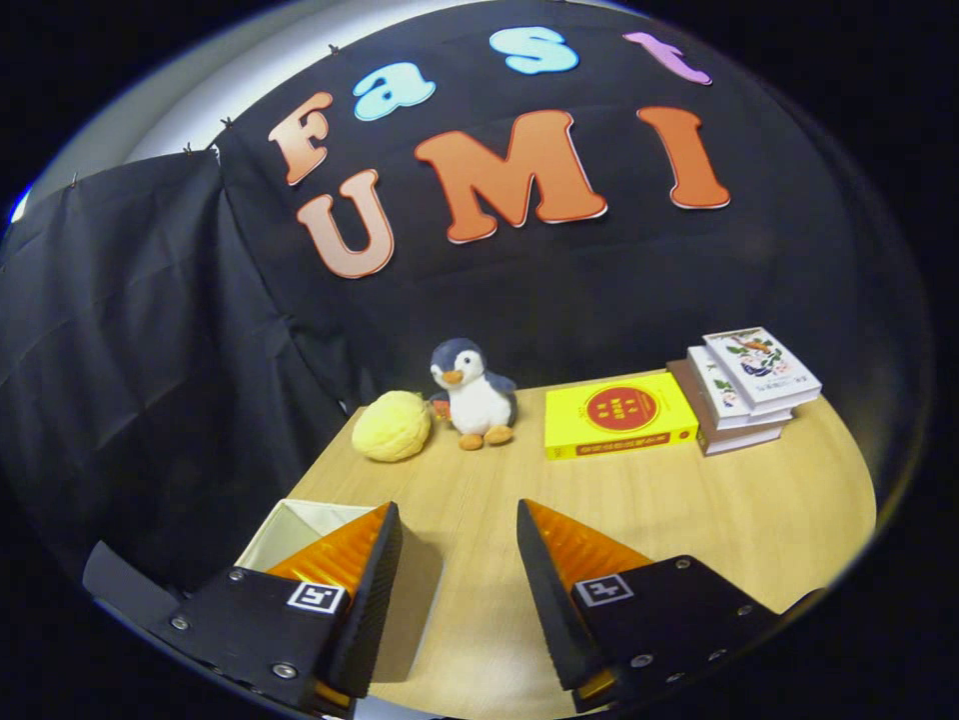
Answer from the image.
How far is the yellow fuzzy ball at (392,426) from where the picture was taken? A rough figure will do. Don't use digits.
sixty-one centimetres

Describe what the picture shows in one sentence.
A two-fingered gripper reaches over a wooden table holding a plush penguin, a fuzzy yellow ball, a box and several books, with large letters on a black cloth behind.

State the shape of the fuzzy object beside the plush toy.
Round, like a ball

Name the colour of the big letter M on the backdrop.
The letter M is orange.

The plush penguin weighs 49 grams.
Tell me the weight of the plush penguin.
49 grams

Tell me how wide the stuffed penguin at (475,395) is. A rough figure will do. Don't use digits.
thirteen centimetres

